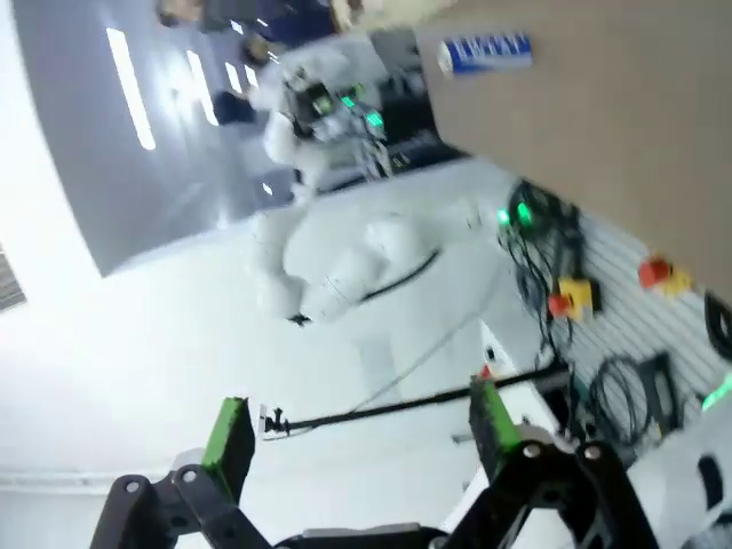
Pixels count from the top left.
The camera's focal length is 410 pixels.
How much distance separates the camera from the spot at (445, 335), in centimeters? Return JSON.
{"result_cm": 231.8}
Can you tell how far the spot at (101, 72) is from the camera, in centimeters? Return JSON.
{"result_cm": 216.9}
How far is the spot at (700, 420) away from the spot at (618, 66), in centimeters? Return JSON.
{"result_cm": 39.5}
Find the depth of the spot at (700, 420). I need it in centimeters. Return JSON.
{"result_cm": 32.3}
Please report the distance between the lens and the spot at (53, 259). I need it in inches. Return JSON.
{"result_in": 73.4}
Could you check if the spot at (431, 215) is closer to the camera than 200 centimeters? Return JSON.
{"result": true}
